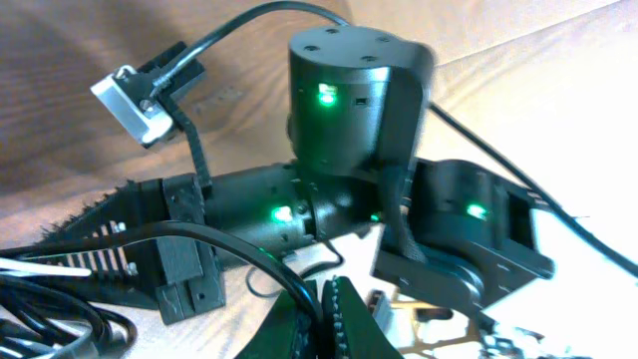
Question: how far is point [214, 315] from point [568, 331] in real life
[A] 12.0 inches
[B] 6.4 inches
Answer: [A] 12.0 inches

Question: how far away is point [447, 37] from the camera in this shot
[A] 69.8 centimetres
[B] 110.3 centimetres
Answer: [A] 69.8 centimetres

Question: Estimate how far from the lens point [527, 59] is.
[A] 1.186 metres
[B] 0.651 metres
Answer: [B] 0.651 metres

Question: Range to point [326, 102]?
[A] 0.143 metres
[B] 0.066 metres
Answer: [A] 0.143 metres

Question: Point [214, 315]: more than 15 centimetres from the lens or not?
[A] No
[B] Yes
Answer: [B] Yes

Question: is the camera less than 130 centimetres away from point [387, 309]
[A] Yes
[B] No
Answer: [A] Yes

